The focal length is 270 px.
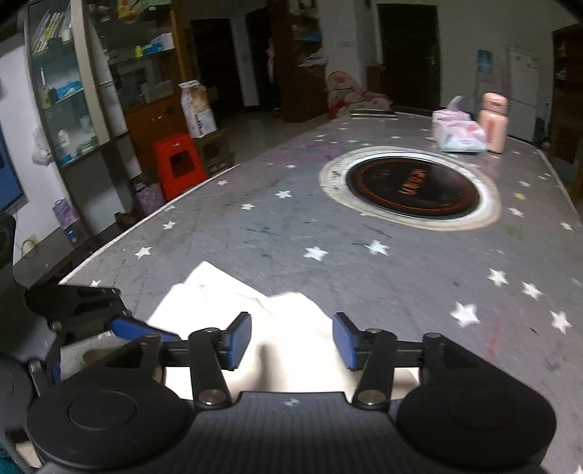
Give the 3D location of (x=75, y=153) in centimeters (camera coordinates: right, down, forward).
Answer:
(-128.7, -59.0, 115.7)

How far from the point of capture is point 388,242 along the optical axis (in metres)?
0.291

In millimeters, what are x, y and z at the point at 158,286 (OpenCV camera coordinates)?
(-149, 38, 278)

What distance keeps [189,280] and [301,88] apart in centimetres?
380.0

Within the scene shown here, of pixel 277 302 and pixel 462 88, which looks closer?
pixel 277 302

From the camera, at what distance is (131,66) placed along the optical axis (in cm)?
150.6

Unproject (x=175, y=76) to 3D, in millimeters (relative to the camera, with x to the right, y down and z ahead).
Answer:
(-1003, -1529, 1842)

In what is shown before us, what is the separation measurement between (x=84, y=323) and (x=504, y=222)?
1.553 feet

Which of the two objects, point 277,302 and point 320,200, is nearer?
point 277,302

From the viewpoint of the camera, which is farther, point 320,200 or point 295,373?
point 320,200

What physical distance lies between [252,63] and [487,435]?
5027mm

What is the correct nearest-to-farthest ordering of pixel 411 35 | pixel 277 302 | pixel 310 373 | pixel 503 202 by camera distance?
1. pixel 310 373
2. pixel 277 302
3. pixel 503 202
4. pixel 411 35

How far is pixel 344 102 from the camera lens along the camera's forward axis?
3320 millimetres

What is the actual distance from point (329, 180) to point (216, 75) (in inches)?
179.85

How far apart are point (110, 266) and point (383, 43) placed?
4.926 metres

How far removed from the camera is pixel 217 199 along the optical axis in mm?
424

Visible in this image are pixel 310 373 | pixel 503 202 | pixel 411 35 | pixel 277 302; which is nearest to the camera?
pixel 310 373

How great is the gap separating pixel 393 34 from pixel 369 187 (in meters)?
4.690

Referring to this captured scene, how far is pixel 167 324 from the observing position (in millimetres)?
207

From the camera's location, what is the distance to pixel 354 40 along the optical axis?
2.964 m

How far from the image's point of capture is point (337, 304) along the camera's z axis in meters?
0.233

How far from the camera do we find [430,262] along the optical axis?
0.257m

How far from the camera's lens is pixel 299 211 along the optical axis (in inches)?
14.24
